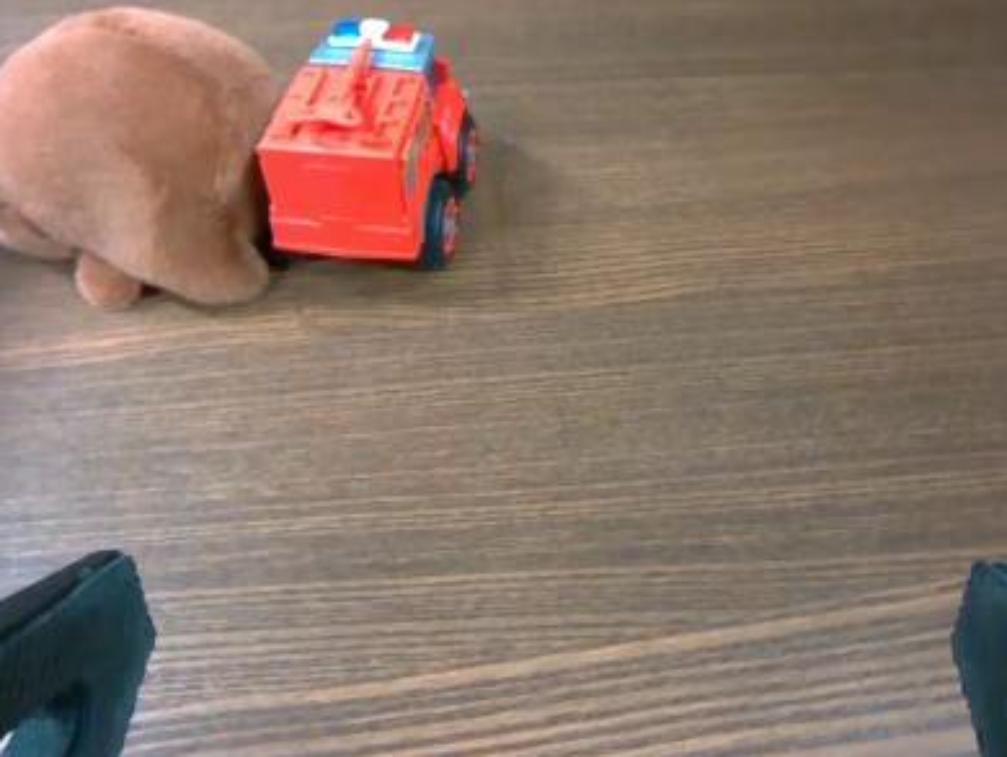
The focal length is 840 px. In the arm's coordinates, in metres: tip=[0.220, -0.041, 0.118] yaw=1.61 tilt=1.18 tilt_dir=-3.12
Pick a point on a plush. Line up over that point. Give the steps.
Plush: at (120, 156)
Spot straight below the gripper: below the picture
Gap right in the picture ≈ -0.133 m
Gap up in the picture ≈ 0.169 m
Picture right, in the arm's axes = (cos(yaw), sin(yaw)) = (cos(1.61), sin(1.61)) = (-0.039, 0.999)
Picture up, in the arm's axes = (-sin(yaw), cos(yaw)) = (-0.999, -0.039)
Move = gap right × picture right + gap up × picture up = -0.133 × (-0.039, 0.999) + 0.169 × (-0.999, -0.039) = (-0.164, -0.139) m
New position = tip + move = (0.220, -0.041) + (-0.164, -0.139) = (0.056, -0.180) m
Distance to move = √((-0.164)² + (-0.139)²) = 0.215 m
Already lined up (within 0.02 m)? 0.215 ≥ 0.02, so no
